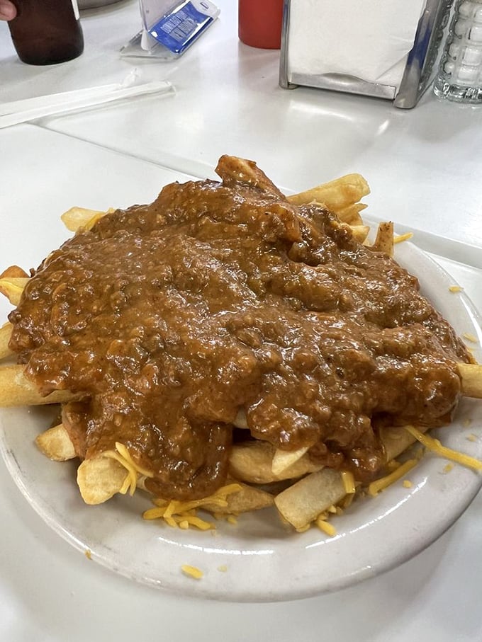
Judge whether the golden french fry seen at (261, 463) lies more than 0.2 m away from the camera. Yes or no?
yes

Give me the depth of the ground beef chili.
0.331 m

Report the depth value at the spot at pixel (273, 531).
0.320 m

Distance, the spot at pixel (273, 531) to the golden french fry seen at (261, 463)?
0.025 m

